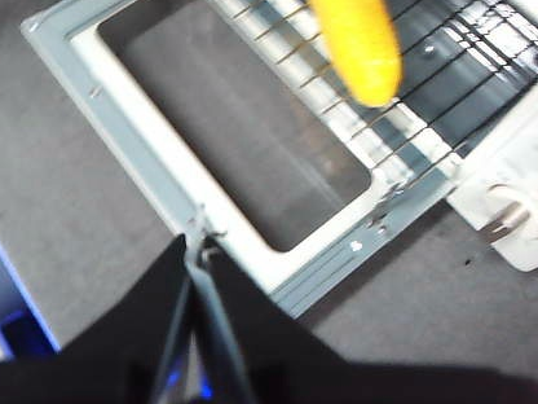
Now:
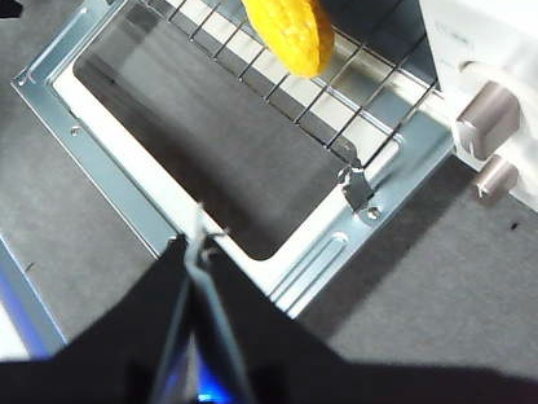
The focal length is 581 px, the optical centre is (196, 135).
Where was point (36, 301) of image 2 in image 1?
out of view
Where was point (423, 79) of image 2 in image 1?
[434, 132]
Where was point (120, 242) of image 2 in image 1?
[109, 212]
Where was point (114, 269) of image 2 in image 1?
[99, 237]
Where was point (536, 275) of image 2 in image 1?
[479, 302]
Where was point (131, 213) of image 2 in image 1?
[152, 185]
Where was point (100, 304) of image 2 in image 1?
[78, 269]
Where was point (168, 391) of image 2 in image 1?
on the gripper
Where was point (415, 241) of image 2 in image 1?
[391, 261]
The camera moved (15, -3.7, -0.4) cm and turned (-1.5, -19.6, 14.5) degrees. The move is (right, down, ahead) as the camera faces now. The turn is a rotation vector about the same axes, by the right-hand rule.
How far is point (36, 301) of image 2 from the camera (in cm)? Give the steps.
Same point in image 1: out of view, so can't triangulate
Depth by eye: about 44.2 cm
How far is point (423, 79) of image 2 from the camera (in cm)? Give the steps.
Same point in image 1: (434, 132)
Lens distortion: small
Corrected for the turn = (434, 132) rotated by (1.5, 19.6, -14.5) degrees = (702, 11)
Shift in x = 702 - 423 = 279 px
Pixels from centre = 702 - 196 = 506 px
Depth = (focal length * move right - pixels from centre * move ahead) / shift = (581 * 15 - 506 * (-0.4)) / 279 = (8715 - (-202.4)) / 279 = 8917.4 / 279 = 32.0 cm
